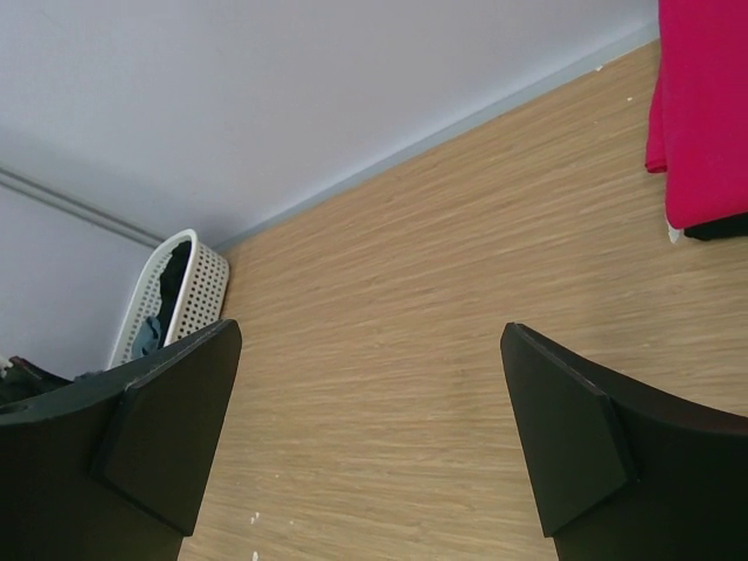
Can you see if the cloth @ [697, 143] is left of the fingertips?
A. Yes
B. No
B
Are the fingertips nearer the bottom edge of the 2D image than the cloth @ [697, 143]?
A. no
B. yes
B
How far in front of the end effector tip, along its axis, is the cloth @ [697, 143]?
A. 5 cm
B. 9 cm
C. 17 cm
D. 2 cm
C
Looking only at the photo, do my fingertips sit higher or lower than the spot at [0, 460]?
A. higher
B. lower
A
